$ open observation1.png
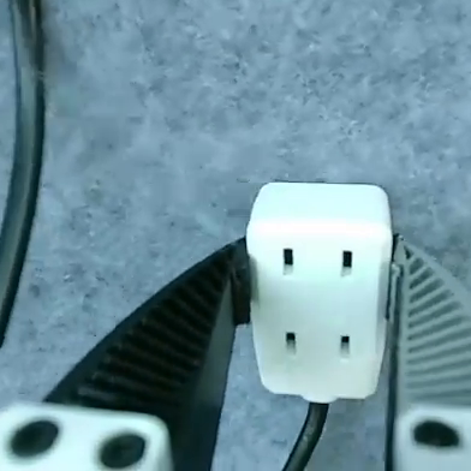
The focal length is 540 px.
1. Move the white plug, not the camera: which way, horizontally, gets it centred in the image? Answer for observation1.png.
Left
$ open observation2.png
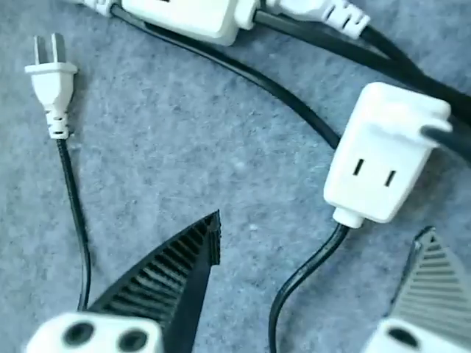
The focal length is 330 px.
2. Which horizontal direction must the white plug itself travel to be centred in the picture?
Left
